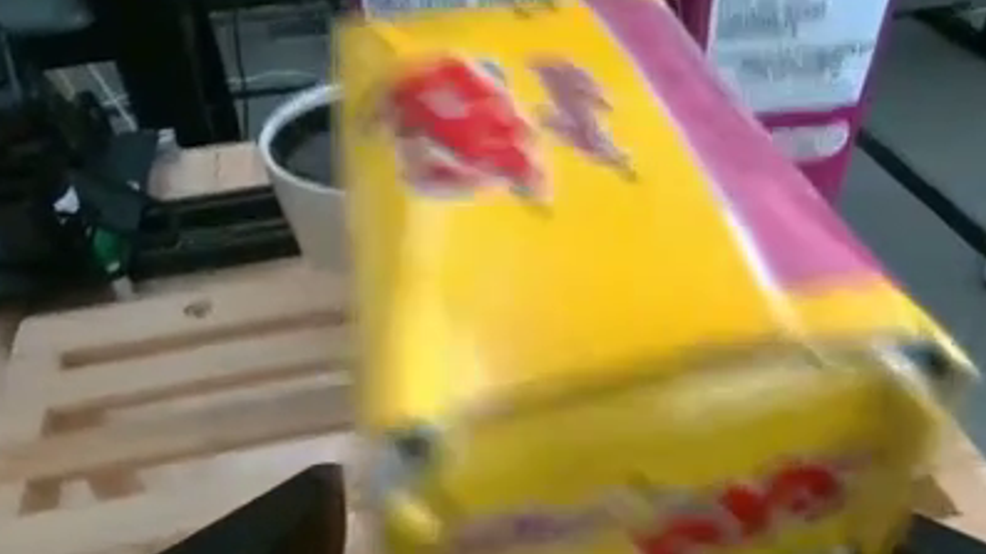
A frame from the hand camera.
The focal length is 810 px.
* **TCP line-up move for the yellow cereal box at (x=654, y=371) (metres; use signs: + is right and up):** 0.000, 0.036
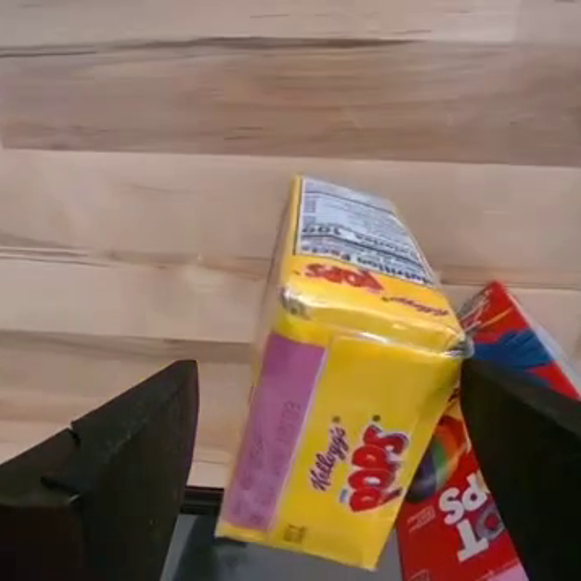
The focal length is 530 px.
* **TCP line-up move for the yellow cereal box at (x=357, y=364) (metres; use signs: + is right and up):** 0.004, 0.006
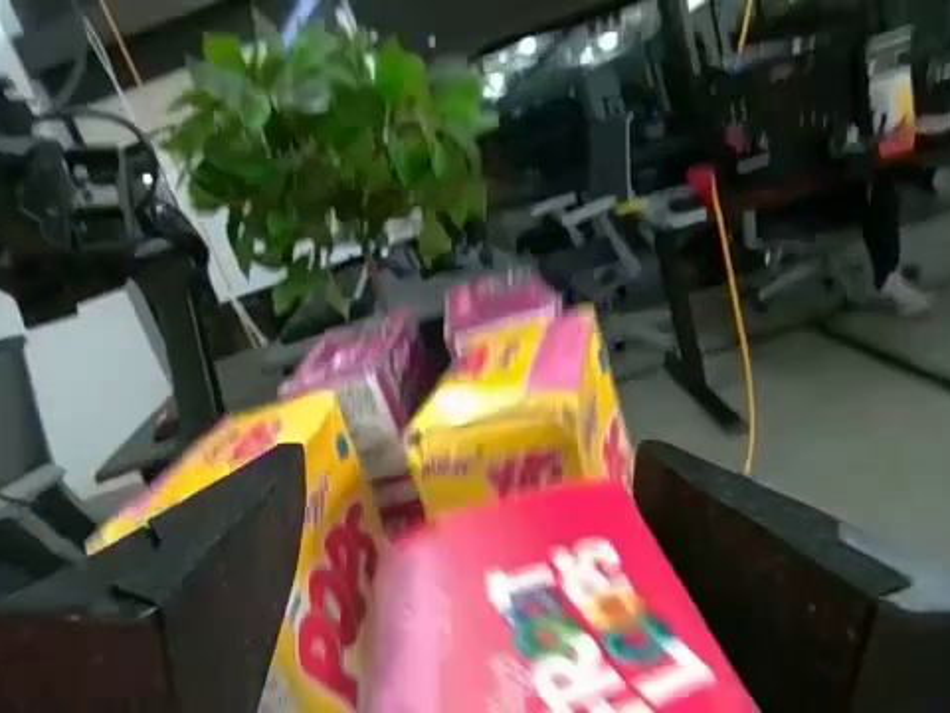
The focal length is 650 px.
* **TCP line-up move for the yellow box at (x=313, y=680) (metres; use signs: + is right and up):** -0.036, -0.075
